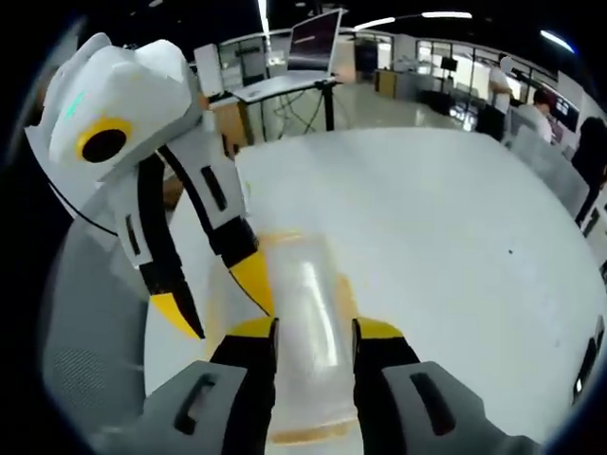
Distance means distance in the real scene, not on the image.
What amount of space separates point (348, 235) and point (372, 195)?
0.322 ft

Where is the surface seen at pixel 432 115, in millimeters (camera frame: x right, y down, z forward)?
(2389, -2285, 2942)

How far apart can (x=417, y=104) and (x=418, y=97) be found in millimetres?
209

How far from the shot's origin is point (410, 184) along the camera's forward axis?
34.0 cm

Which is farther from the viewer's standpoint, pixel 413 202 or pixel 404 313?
pixel 413 202

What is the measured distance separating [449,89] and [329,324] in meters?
5.153

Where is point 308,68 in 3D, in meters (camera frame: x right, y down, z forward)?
(-0.008, -0.530, 0.499)

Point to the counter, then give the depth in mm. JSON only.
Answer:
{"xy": [455, 246], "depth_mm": 239}

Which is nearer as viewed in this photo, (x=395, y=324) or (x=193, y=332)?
(x=193, y=332)

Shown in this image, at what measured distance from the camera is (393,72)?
121.09 inches

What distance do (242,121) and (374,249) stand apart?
1713 millimetres

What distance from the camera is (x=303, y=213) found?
30.8cm

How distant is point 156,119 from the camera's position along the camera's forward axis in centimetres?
5.3

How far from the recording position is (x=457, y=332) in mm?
163

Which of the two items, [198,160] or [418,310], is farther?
[418,310]

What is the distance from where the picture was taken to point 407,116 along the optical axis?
2.806 metres

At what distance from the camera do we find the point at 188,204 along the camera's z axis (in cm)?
36.7

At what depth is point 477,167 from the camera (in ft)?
1.258
